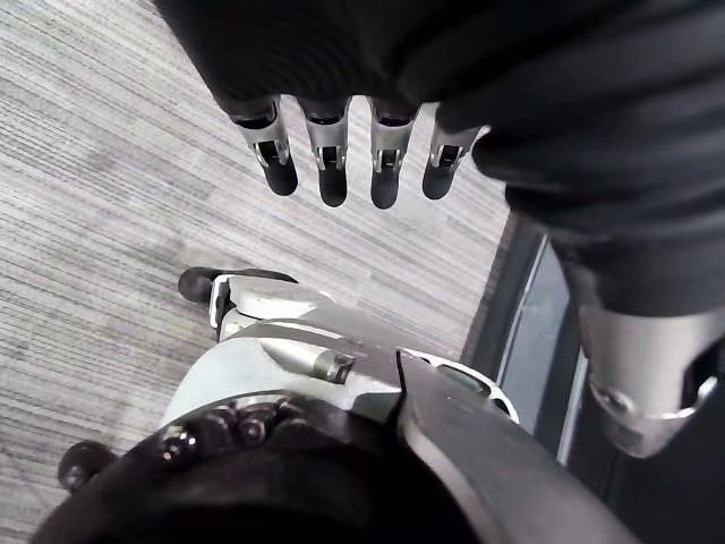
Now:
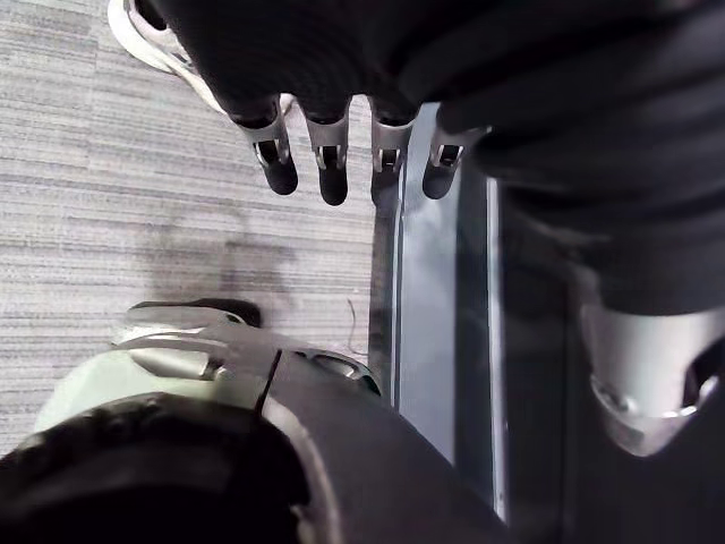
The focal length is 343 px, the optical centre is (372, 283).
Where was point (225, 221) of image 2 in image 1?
[378, 260]
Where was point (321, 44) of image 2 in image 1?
on the gripper
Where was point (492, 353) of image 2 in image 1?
[561, 449]
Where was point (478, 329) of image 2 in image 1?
[556, 423]
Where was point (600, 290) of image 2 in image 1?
on the gripper
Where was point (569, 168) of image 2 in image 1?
on the gripper
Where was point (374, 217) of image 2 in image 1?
[482, 296]
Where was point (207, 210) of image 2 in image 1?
[369, 247]
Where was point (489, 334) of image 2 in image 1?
[564, 432]
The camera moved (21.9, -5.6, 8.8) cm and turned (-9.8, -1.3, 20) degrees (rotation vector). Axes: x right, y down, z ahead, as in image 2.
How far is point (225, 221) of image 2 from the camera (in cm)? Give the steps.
Same point in image 1: (378, 260)
Lens distortion: small
Corrected for the turn = (378, 260) rotated by (9.8, 1.3, -20) degrees = (367, 199)
Shift in x = 367 - 225 = 142 px
Pixels from centre = 367 - 372 = -5 px
Depth = (focal length * move right - pixels from centre * move ahead) / shift = (343 * 21.9 - (-5) * 8.8) / 142 = (7511.7 - (-44)) / 142 = 7555.7 / 142 = 53.2 cm
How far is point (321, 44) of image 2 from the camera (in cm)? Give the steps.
Same point in image 1: it moves with the camera, so can't triangulate
Estimated depth ≈ 6.6 cm
